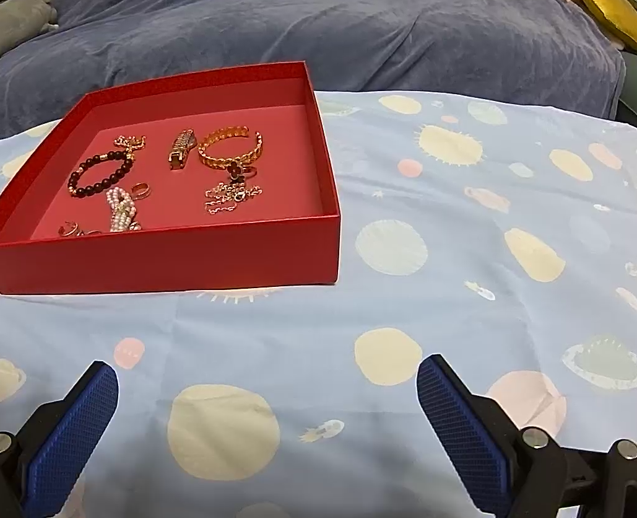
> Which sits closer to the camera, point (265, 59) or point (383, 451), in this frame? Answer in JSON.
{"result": "point (383, 451)"}
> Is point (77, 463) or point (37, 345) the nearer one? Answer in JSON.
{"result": "point (77, 463)"}
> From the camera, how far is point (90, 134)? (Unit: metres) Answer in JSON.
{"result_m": 0.338}
